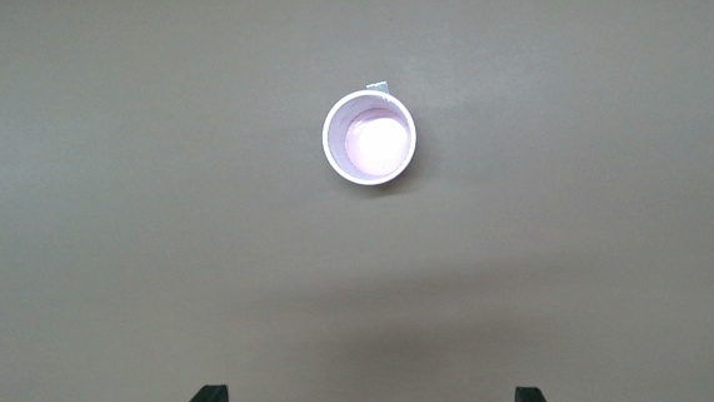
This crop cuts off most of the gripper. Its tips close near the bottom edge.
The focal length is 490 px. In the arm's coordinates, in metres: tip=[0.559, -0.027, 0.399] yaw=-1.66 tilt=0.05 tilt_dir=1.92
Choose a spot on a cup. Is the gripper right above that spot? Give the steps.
Cup: at (368, 130)
Where the gripper would land: (411, 230)
Error right in the image ≈ -0.045 m
Error up in the image ≈ 0.114 m
Image right, in the arm's axes = (cos(yaw), sin(yaw)) = (cos(-1.66), sin(-1.66)) = (-0.089, -0.996)
Image up, in the arm's axes = (-sin(yaw), cos(yaw)) = (0.996, -0.089)
Move = error right × image right + error up × image up = -0.045 × (-0.089, -0.996) + 0.114 × (0.996, -0.089) = (0.118, 0.035) m
Goal = tip + move = (0.559, -0.027) + (0.118, 0.035) = (0.677, 0.008) m
Length of the move = √(0.118² + 0.035²) = 0.123 m
Lined up (within 0.02 m)? 0.123 ≥ 0.02, so no
